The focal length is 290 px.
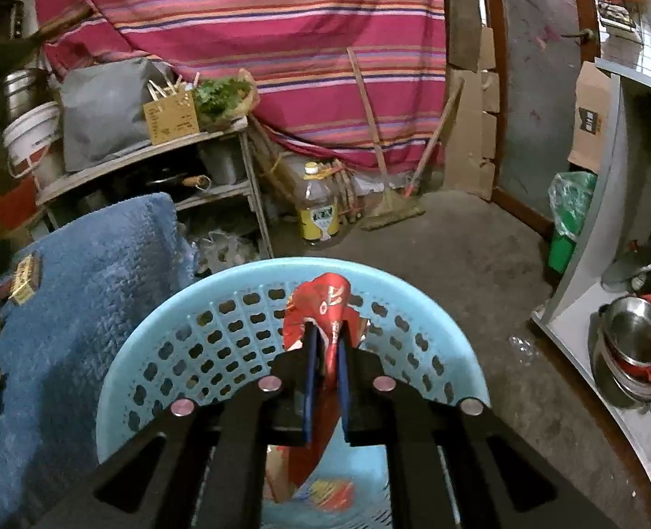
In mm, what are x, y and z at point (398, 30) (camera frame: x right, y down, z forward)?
(333, -1057, 935)

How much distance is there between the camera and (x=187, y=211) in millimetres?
945

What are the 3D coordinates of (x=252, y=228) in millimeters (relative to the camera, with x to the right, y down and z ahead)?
(-277, -137, 1056)

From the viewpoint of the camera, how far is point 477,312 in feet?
2.628

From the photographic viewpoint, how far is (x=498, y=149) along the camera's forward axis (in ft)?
3.780

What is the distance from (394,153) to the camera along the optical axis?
1.276 metres

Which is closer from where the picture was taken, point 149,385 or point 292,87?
point 149,385

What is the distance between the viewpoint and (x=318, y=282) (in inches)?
4.89

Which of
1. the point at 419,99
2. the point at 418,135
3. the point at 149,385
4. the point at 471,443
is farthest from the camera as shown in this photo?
the point at 418,135

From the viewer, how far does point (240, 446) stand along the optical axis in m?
0.052

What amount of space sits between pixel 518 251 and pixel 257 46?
135.7 centimetres

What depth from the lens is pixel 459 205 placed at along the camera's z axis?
1.328 m

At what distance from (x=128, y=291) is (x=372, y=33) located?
1327 mm

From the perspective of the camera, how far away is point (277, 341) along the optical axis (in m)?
0.279

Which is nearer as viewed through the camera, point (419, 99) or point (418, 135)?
point (419, 99)

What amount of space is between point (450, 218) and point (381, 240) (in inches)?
15.19

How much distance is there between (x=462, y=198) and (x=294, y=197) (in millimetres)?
915

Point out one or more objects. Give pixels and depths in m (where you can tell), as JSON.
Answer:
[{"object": "cluttered shelf", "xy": [148, 159]}, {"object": "orange snack bag", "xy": [331, 492]}, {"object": "red wrapper", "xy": [323, 301], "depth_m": 0.117}, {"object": "oil bottle", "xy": [318, 209], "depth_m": 1.044}, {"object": "light blue basket", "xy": [213, 288], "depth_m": 0.226}, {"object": "broom", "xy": [388, 209], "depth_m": 1.252}]
